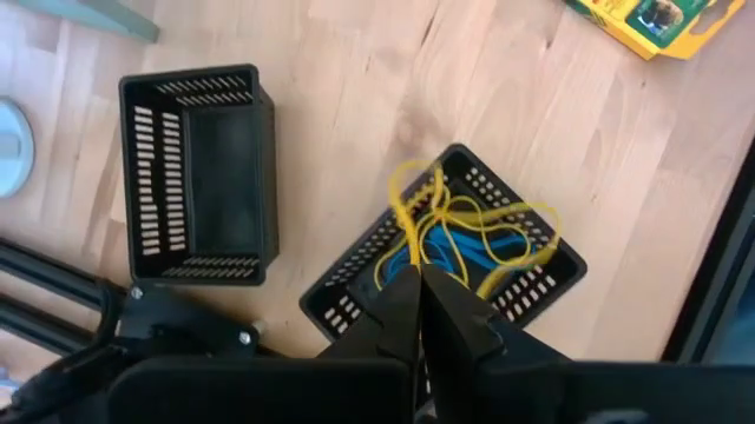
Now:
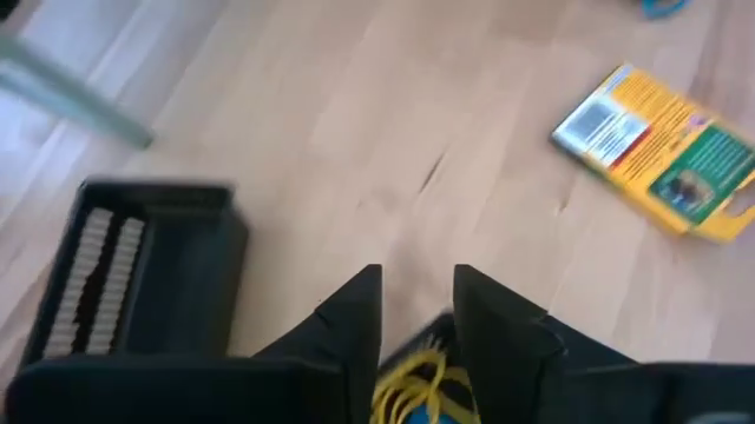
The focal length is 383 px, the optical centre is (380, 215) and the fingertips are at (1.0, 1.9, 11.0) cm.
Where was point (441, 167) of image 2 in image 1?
[438, 20]
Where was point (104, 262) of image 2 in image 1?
[158, 154]
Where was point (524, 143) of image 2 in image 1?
out of view
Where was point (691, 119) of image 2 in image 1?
out of view
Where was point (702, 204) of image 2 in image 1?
[674, 25]
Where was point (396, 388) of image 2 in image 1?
[418, 212]
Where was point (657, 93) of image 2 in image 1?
out of view
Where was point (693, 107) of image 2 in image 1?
out of view
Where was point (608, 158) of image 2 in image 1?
out of view
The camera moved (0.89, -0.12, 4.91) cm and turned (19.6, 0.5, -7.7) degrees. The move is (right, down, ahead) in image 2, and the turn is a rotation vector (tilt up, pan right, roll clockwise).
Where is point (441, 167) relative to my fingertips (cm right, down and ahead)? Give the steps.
Match in image 1: (438, 20)
Lens distortion: small
With the camera's turn undone = (438, 20) rotated by (-19.6, -0.5, 7.7) degrees = (444, 173)
Shift in y = 173 - 167 = 6 px, too small to triangulate
Depth: about 26.8 cm
Right of the camera = (x - centre x) * depth / focal length = (441 - 380) * 26.8 / 383 = 4.3 cm
Down from the camera = (y - centre y) * depth / focal length = (167 - 215) * 26.8 / 383 = -3.4 cm
From the fingertips = (right, down, depth) - fingertips = (4.3, -3.4, 26.8) - (1.0, 1.9, 11.0) = (3.3, -5.3, 15.8) cm
Is that point where the fingertips would close? no
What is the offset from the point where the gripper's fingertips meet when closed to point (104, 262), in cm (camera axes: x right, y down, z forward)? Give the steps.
Match in image 1: (158, 154)
Lens distortion: small
With the camera's turn undone = (158, 154) rotated by (-19.6, -0.5, 7.7) degrees = (157, 256)
Shift in x = 157 - 104 = 53 px
Pixels from centre = 157 - 380 = -223 px
Depth = (focal length * move right - pixels from centre * move ahead) / shift = (383 * 0.89 - (-223) * 4.91) / 53 = (340.87 - (-1094.93)) / 53 = 1435.8 / 53 = 27.1 cm
Right of the camera: about -19.8 cm
Down from the camera: about 3.3 cm
From the fingertips = (right, down, depth) - fingertips = (-19.8, 3.3, 27.1) - (1.0, 1.9, 11.0) = (-20.8, 1.4, 16.1) cm
Is that point where the fingertips would close? no
